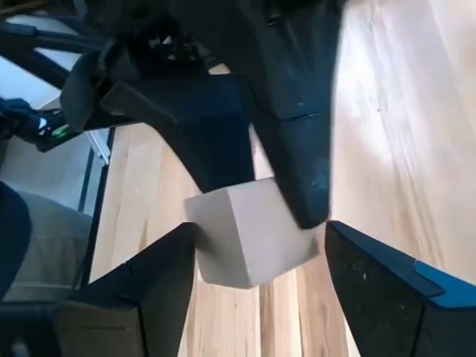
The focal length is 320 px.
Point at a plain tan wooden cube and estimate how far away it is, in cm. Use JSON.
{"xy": [254, 246], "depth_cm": 10.0}
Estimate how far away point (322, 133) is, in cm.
10.4
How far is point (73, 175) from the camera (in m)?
2.478
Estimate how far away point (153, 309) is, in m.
0.067
